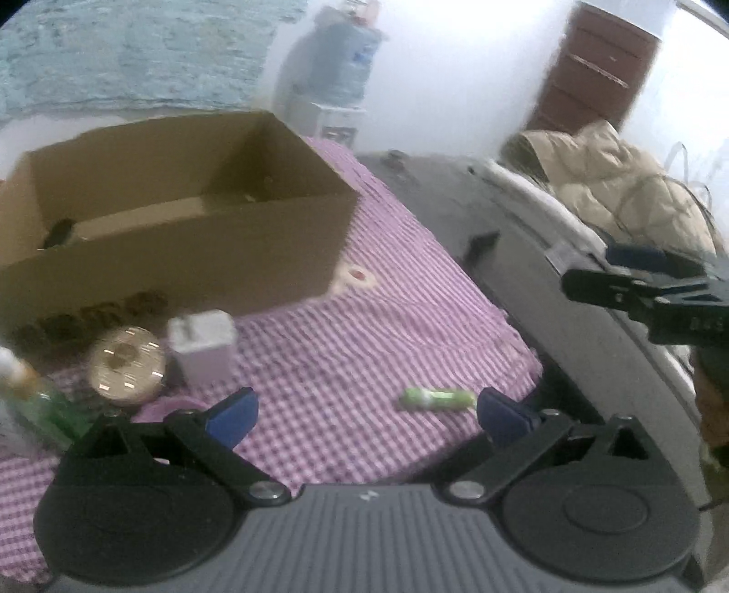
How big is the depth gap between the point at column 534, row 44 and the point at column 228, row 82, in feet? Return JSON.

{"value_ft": 2.1}

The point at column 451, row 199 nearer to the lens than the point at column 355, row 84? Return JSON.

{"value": false}

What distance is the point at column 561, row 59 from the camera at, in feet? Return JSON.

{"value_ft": 6.5}

